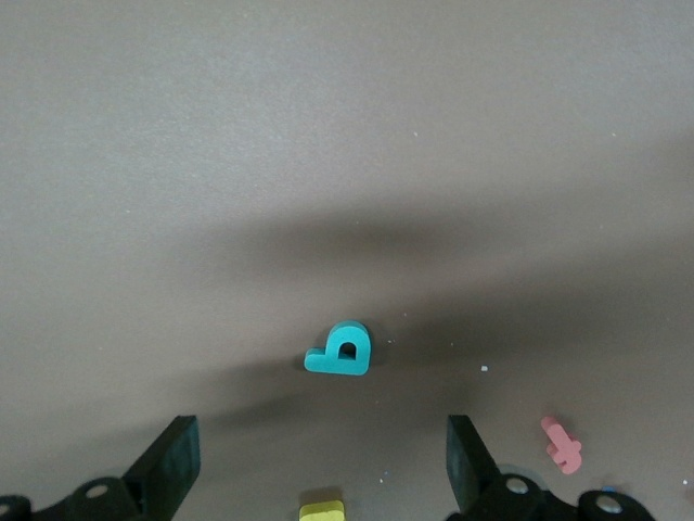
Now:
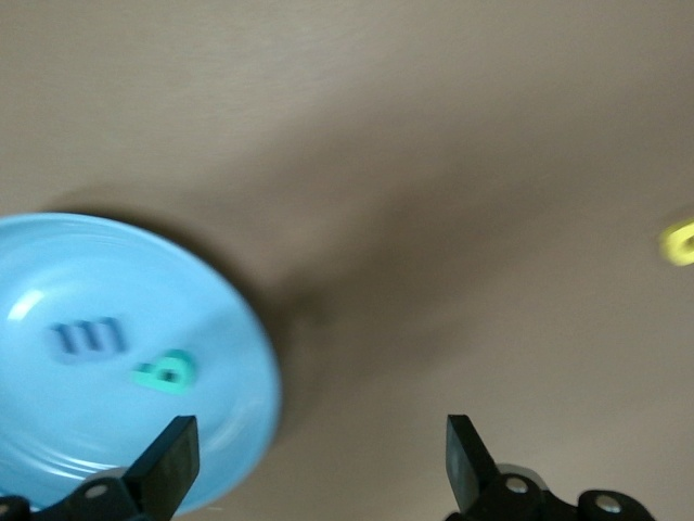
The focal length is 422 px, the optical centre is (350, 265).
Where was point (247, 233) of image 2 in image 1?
out of view
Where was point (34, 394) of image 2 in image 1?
out of view
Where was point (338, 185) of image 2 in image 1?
out of view
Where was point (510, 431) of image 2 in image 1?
out of view
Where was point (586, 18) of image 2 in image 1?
[220, 293]
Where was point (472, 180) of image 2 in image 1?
[86, 414]
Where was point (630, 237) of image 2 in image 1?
[264, 507]
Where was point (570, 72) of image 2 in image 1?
[203, 336]
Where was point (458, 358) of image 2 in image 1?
out of view
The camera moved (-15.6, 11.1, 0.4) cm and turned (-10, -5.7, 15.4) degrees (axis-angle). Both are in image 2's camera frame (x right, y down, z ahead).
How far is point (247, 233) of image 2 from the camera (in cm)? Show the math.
Match in image 1: out of view, so can't triangulate
Estimated depth: about 22.9 cm
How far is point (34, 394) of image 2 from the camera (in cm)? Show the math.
Match in image 1: out of view, so can't triangulate
Estimated depth: about 24.7 cm
